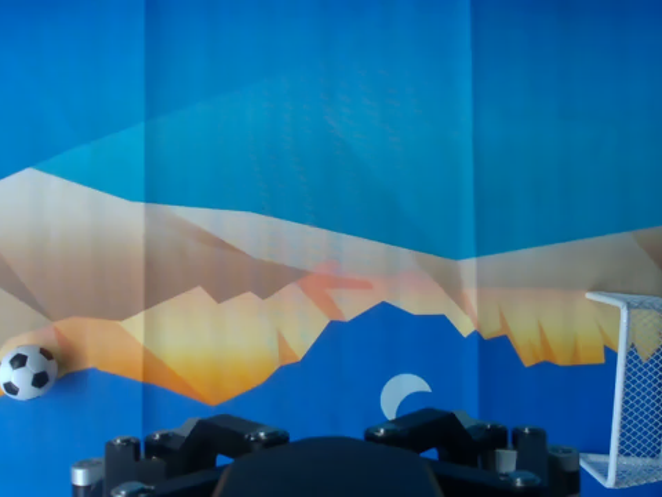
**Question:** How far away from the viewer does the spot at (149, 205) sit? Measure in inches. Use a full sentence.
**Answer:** From where the picture was taken, the spot at (149, 205) is about 16.9in away.

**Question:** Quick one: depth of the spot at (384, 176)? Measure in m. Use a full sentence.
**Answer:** The depth of the spot at (384, 176) is 0.431m.

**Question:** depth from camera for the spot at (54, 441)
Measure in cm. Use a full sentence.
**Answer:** Measured from the camera, the spot at (54, 441) is 43.0cm away.

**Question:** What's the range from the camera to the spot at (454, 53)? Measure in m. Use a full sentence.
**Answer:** Looking through the camera, the spot at (454, 53) is about 0.430m away.

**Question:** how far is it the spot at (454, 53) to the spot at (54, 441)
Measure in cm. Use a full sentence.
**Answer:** From the spot at (454, 53) to the spot at (54, 441) it is 38.2cm.

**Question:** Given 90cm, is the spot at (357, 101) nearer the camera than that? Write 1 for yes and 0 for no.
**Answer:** 1

